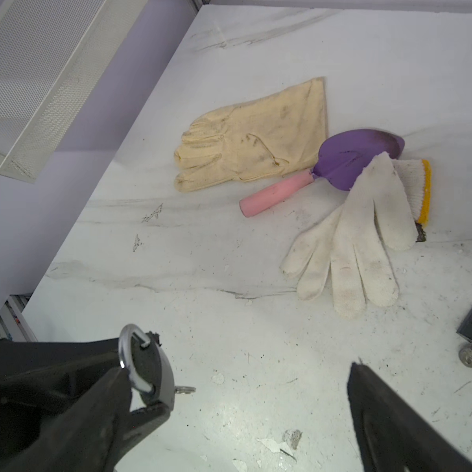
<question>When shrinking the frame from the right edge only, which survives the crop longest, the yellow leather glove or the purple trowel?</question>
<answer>the yellow leather glove</answer>
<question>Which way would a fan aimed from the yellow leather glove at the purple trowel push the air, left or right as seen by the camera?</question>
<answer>right</answer>
